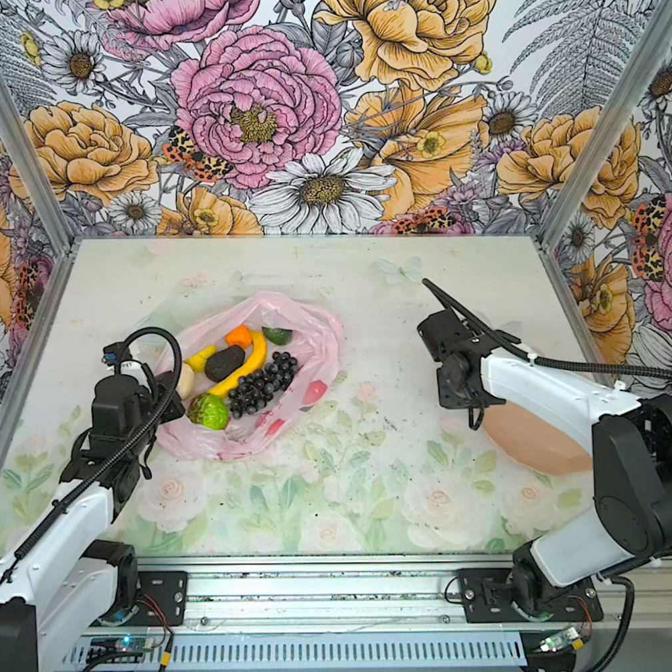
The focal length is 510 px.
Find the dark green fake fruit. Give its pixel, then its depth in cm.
(281, 337), 101.1 cm
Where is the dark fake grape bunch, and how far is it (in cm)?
(252, 393), 93.0 cm
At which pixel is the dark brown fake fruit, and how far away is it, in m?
(222, 363), 0.965 m
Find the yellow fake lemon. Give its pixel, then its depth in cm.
(197, 362), 96.4 cm
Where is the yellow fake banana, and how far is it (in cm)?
(260, 345), 101.2 cm
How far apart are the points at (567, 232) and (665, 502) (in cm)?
88.8
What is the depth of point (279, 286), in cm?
114.7
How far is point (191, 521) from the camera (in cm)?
82.9
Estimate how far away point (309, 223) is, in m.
1.259
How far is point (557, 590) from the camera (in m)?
0.636
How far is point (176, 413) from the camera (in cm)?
78.2
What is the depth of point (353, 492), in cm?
85.6
